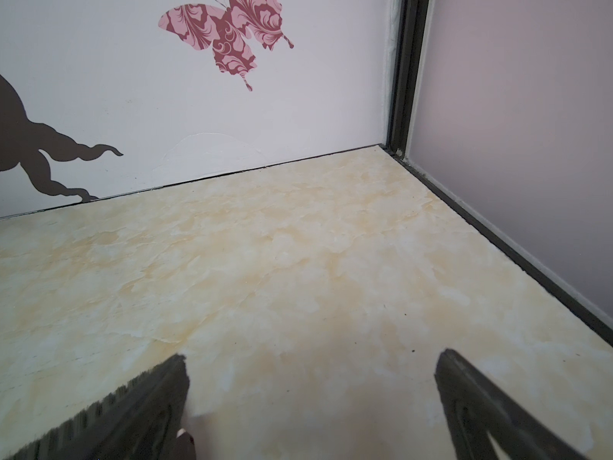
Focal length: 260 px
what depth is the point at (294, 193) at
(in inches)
I'd say 14.6 in.
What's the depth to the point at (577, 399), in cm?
Depth: 16.5 cm.
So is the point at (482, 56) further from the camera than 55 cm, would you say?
No.
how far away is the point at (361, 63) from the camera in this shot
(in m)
0.437 m or so.
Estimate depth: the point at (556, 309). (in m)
Looks like 0.208 m.
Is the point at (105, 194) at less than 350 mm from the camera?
No.
